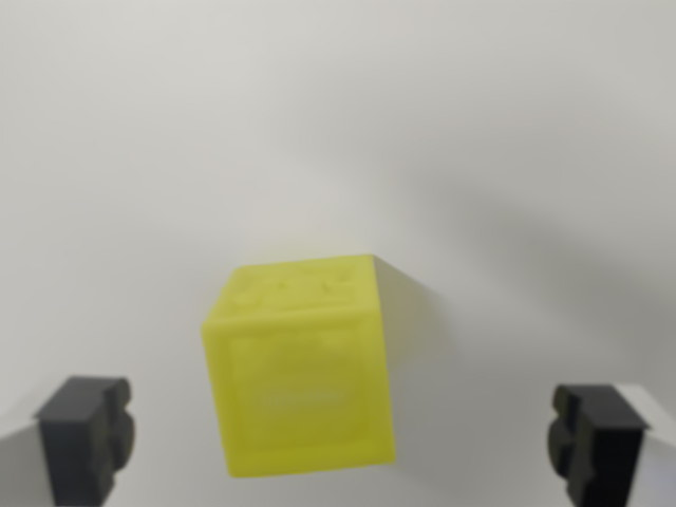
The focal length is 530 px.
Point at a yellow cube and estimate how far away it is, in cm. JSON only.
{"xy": [292, 330], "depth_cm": 16.2}
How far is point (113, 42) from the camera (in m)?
0.185
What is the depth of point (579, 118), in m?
0.194
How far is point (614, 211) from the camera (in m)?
0.204
